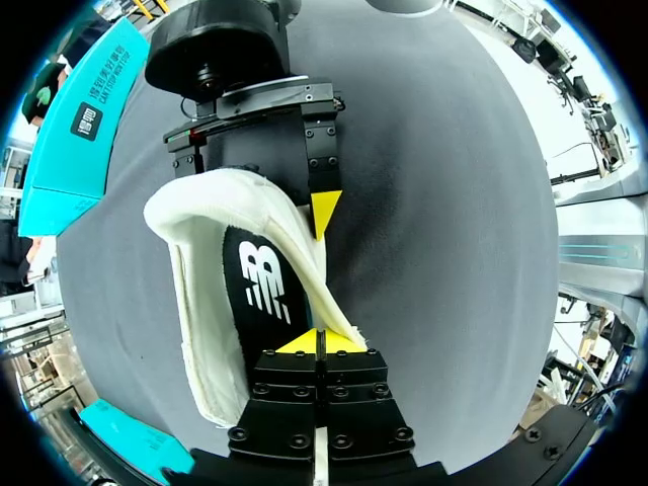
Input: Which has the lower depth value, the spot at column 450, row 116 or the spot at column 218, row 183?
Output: The spot at column 218, row 183.
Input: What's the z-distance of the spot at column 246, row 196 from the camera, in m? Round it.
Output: Around 0.08 m.
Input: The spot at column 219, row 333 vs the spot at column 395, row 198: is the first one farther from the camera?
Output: No.
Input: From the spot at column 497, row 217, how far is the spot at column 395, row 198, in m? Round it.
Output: Around 0.13 m.
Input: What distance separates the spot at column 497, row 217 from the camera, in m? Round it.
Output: Around 0.17 m.
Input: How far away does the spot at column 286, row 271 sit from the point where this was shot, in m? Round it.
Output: Around 0.14 m.
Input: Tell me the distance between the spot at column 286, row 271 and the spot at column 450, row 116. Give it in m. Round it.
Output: Around 0.23 m.
